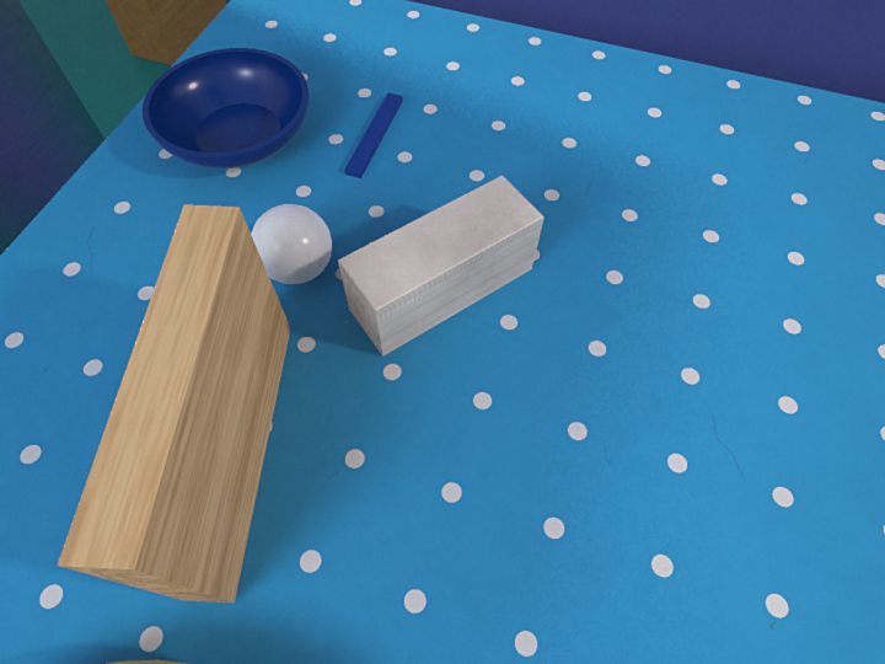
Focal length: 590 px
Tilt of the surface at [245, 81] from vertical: 46 degrees
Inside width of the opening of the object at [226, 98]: 94 mm
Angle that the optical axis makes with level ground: 60 degrees
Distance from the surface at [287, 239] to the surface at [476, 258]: 96 mm
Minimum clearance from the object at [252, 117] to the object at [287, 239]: 49 mm
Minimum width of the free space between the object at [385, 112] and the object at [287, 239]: 56 mm
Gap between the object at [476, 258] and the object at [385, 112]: 81 mm
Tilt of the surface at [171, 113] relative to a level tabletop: 49 degrees
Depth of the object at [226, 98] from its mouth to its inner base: 26 mm
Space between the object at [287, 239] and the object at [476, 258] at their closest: 20 mm
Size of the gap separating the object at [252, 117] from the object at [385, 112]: 35 mm
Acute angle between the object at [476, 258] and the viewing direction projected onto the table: 54 degrees
